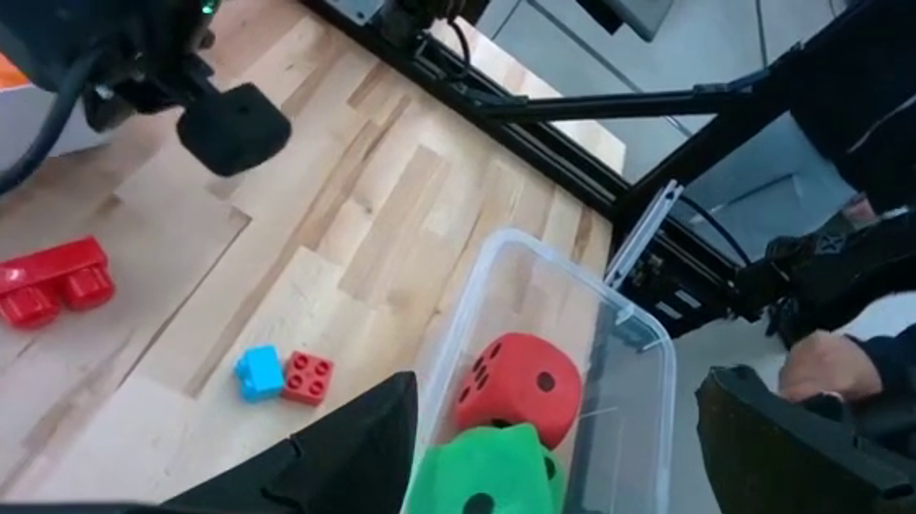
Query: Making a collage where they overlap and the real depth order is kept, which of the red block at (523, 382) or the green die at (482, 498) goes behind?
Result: The red block.
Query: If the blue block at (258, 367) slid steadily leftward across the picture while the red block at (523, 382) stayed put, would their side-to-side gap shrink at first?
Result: No.
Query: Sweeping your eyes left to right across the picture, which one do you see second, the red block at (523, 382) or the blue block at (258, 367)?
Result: The red block.
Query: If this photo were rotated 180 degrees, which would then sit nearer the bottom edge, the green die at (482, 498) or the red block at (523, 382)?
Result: The red block.
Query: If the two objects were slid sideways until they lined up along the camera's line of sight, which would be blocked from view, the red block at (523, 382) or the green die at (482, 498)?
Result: The red block.
